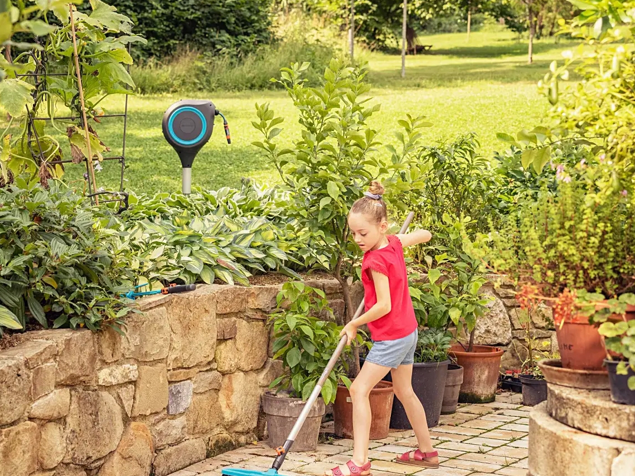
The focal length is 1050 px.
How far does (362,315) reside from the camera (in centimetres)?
492

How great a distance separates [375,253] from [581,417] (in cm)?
182

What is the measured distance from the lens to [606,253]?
11.1 feet

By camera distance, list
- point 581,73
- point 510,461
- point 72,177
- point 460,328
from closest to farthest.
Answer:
point 581,73 → point 510,461 → point 460,328 → point 72,177

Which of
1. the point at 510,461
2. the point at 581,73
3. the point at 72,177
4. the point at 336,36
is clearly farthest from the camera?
the point at 336,36

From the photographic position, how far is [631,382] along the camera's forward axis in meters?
3.03

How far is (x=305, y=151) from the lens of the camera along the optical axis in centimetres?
536

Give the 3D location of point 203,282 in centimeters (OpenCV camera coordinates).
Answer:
(-56, 22, 516)

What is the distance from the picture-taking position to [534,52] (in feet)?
99.3

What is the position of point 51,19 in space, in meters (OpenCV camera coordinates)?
(-2.02, -1.67, 7.87)

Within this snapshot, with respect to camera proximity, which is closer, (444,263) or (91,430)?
(91,430)

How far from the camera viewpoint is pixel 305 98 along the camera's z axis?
5349mm

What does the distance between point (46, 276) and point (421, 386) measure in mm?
2350

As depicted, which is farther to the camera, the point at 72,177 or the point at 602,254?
the point at 72,177

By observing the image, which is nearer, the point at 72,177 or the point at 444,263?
the point at 444,263

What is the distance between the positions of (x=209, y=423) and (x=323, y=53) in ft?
48.8

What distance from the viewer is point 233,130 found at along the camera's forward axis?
13.3m

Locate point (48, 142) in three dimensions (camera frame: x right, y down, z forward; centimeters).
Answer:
(-134, -48, 516)

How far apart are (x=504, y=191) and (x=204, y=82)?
10780 millimetres

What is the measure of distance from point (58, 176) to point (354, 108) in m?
1.52

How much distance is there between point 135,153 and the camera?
1136cm

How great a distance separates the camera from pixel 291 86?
5.62m

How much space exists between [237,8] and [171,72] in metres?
3.01
